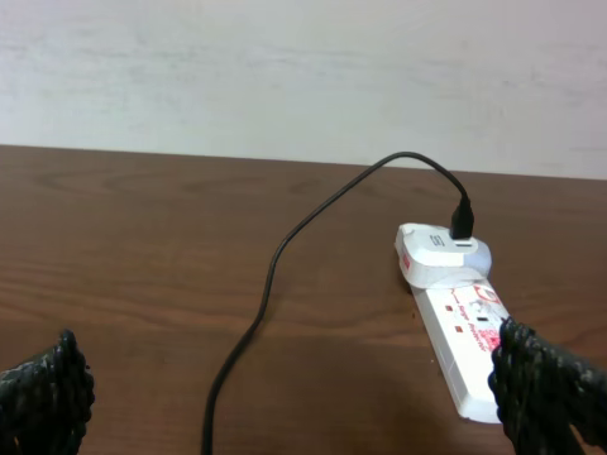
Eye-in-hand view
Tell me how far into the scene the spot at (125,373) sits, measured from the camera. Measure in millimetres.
around 279 mm
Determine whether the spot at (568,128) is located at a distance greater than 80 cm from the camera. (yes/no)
no
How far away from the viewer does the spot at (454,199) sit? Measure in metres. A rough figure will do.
around 0.54 m
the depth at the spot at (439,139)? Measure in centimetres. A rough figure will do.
around 60 cm
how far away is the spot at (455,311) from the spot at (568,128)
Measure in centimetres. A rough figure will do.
around 43 cm
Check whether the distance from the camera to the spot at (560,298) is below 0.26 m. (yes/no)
no
